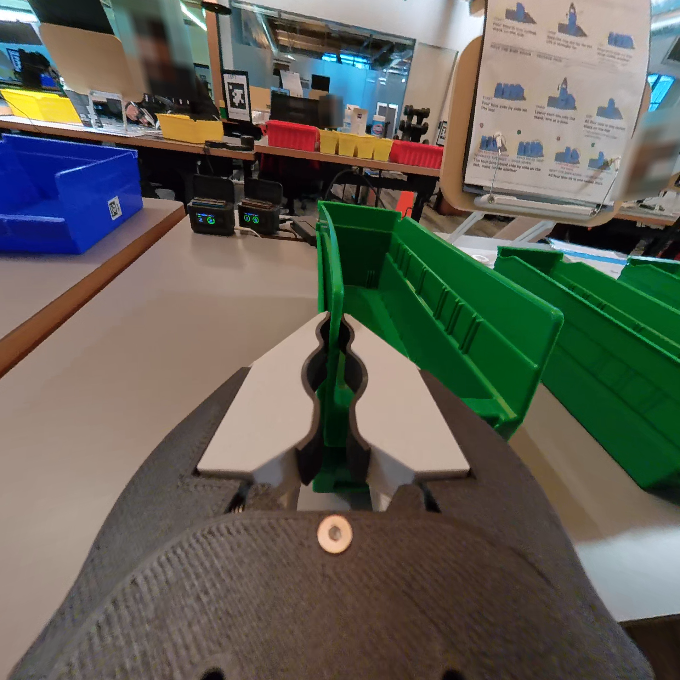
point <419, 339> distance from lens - 0.25 metres
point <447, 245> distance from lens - 0.24 metres
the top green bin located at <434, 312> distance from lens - 0.24 metres
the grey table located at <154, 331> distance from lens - 0.31 metres
